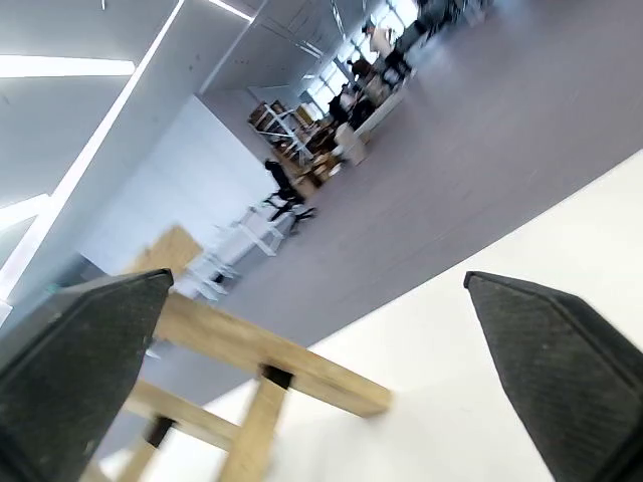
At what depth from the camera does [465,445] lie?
0.20 meters

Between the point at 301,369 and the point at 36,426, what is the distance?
16.9 centimetres

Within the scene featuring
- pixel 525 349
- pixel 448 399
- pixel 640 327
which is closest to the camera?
pixel 525 349

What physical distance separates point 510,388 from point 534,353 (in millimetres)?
15

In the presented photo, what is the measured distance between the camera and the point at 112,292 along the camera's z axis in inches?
2.75

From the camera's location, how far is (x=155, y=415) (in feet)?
0.88

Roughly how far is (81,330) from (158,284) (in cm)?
3.1

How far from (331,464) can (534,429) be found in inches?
9.56

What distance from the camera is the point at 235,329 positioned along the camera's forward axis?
0.17 m

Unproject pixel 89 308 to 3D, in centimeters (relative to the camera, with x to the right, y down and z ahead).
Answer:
(-4.8, 1.0, 6.3)

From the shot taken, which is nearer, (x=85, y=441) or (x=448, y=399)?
(x=85, y=441)

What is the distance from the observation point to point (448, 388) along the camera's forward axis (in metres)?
0.24

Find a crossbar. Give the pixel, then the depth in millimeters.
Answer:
(273,360), 194 millimeters

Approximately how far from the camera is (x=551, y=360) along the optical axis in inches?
2.46

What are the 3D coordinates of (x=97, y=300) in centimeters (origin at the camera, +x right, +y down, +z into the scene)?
(-4.8, 0.9, 6.5)

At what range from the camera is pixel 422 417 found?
239 mm

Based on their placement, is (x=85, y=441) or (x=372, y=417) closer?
(x=85, y=441)

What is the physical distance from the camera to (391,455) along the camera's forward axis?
0.23 meters
